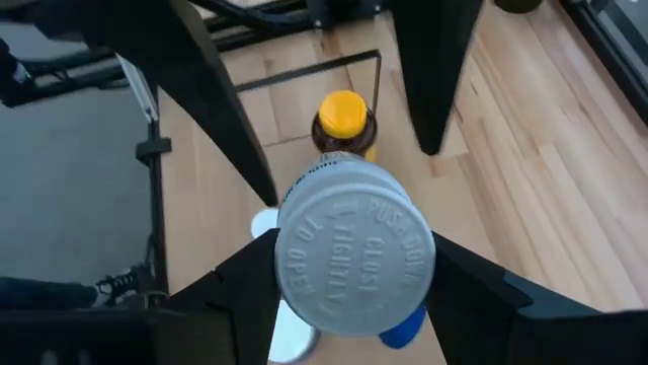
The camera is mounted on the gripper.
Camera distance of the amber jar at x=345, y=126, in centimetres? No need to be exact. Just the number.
32
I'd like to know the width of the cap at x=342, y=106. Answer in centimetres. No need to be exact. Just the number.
5
